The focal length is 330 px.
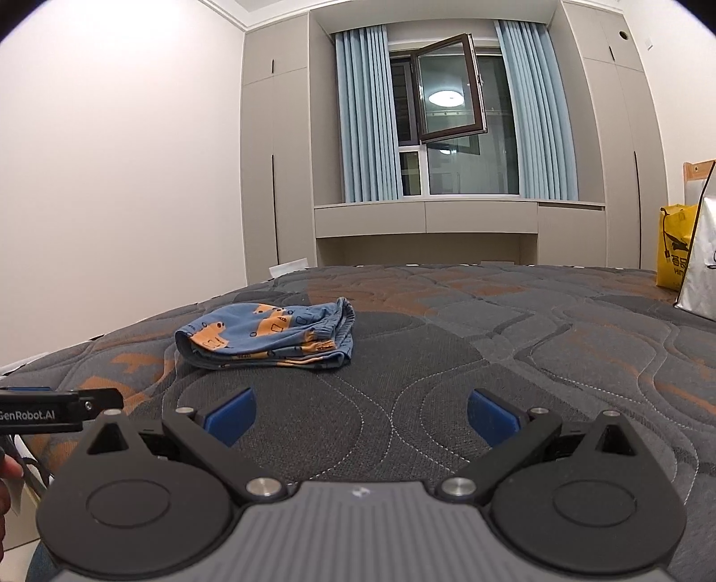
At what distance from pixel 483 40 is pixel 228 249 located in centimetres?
254.5

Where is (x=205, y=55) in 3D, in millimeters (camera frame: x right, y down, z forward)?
(-1049, -1689, 1522)

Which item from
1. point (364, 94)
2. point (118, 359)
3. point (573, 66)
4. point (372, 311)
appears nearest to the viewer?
point (118, 359)

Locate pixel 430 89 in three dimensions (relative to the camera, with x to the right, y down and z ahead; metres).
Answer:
(0.546, -1.809, 2.245)

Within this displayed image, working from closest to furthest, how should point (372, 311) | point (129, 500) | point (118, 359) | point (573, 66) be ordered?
1. point (129, 500)
2. point (118, 359)
3. point (372, 311)
4. point (573, 66)

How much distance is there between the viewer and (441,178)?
8.029 ft

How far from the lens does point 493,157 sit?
2391 millimetres

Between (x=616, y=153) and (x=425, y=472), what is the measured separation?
7.168 feet

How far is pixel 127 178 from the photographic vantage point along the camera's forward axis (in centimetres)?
124.0

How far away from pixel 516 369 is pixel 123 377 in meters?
0.465

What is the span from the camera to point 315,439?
0.777 feet

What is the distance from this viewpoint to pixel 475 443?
216mm

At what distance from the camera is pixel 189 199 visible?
5.504 ft

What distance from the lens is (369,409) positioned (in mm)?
282

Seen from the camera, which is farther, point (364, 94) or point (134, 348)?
point (364, 94)

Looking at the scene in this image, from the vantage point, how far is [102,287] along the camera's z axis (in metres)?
1.186

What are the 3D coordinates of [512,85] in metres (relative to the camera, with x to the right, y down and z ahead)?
(1.084, -1.648, 1.837)

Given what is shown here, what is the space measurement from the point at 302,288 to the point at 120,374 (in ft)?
2.110

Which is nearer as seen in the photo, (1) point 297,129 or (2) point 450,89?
(1) point 297,129

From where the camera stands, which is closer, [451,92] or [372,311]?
[372,311]

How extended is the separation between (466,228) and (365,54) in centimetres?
166.7

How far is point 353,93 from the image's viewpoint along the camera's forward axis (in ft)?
7.087

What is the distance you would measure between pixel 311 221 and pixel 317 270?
74.0 centimetres
